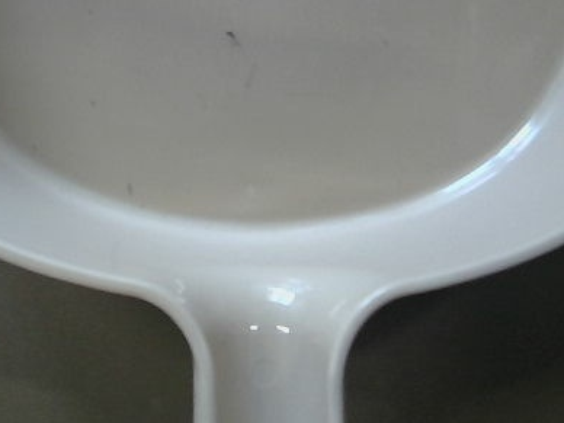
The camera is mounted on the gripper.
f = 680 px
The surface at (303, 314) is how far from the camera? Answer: 15 centimeters
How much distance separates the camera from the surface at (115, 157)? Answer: 18 centimeters
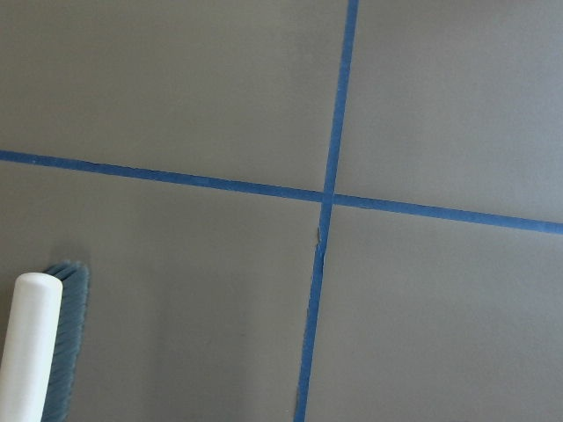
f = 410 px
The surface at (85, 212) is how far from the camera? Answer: 39 centimeters
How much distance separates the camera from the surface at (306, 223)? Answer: 38 centimeters
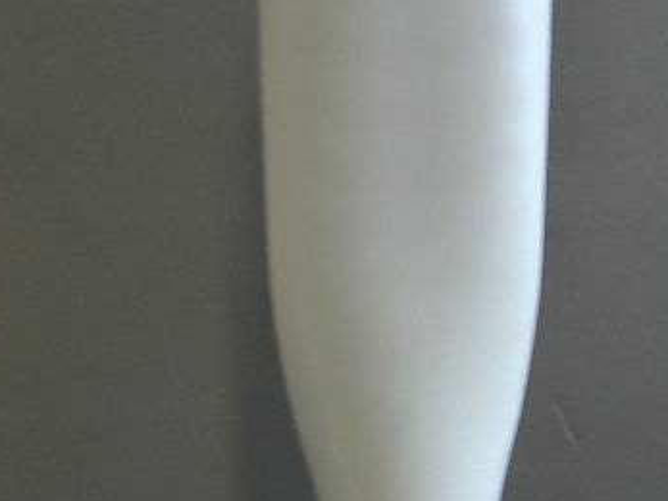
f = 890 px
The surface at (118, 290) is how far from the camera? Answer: 31 centimeters
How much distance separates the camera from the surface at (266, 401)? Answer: 31 centimeters
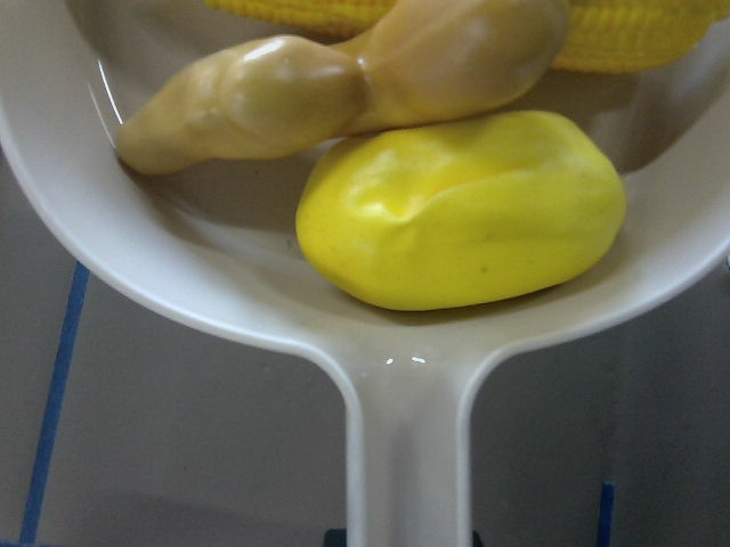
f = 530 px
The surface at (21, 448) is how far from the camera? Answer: 35 centimeters
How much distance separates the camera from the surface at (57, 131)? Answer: 15 centimeters
